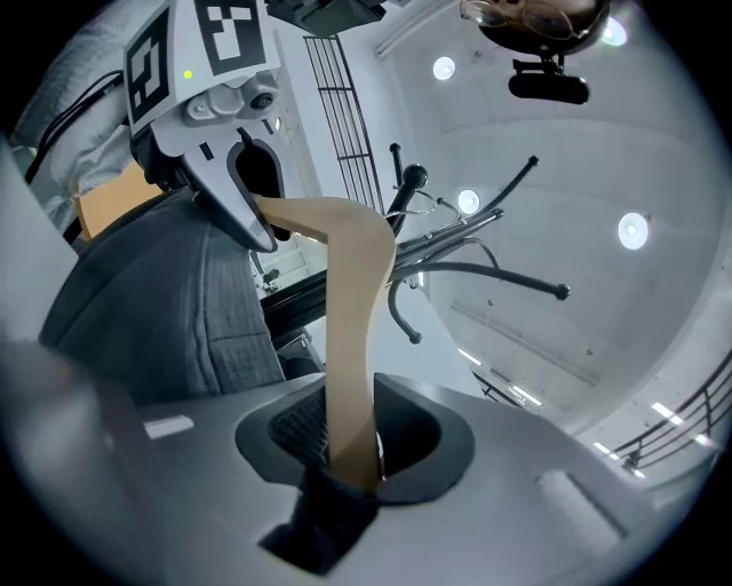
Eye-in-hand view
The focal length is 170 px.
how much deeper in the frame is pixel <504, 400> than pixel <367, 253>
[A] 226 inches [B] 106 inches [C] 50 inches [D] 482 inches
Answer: [B] 106 inches
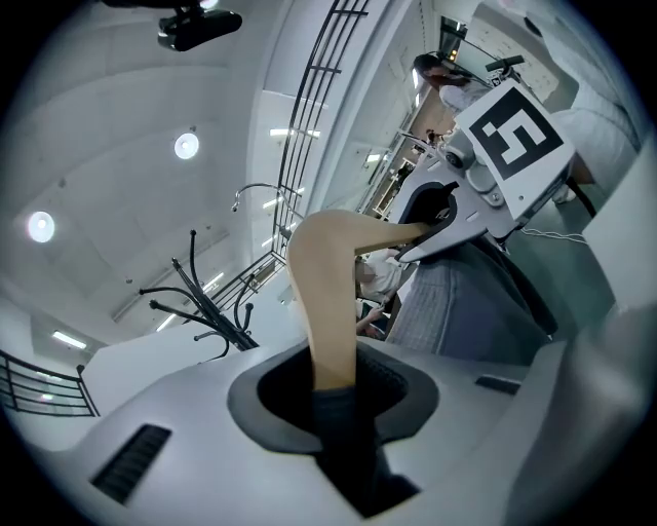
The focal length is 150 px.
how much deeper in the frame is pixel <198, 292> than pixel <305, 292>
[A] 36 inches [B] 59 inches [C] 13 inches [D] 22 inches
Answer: [C] 13 inches
